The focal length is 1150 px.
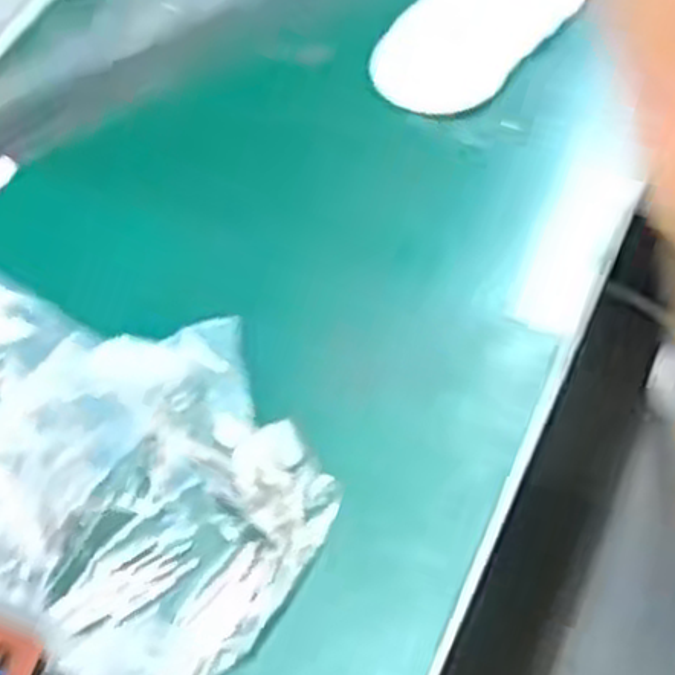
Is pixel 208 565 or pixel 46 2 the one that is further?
pixel 46 2

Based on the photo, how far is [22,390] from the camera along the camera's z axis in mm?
486

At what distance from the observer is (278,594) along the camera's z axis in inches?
16.66

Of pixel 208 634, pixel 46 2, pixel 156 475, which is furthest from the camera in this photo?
pixel 46 2

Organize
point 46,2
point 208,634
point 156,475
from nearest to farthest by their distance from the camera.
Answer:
point 208,634 → point 156,475 → point 46,2

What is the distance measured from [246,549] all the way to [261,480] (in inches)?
1.11

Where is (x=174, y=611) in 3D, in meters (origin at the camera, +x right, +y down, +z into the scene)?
(-0.061, 0.104, 0.423)

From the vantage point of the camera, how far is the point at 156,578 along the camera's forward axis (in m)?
0.432

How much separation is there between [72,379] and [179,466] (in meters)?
0.065

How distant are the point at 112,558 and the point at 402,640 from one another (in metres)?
0.116

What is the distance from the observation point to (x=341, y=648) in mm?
432

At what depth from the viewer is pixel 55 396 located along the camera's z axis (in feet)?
1.575

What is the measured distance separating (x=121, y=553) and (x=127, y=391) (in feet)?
0.253

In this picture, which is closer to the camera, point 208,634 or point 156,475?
point 208,634

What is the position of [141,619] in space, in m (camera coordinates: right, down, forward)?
(-0.073, 0.105, 0.418)

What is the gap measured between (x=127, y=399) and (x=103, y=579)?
0.282 ft

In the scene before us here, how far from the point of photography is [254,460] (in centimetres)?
44.7

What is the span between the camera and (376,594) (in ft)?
1.468

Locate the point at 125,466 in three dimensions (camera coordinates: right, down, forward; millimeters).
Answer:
(-86, 52, 459)

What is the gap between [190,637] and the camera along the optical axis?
414 mm

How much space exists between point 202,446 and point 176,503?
28mm

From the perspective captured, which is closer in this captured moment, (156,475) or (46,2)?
(156,475)

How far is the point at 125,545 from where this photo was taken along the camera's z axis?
1.445ft
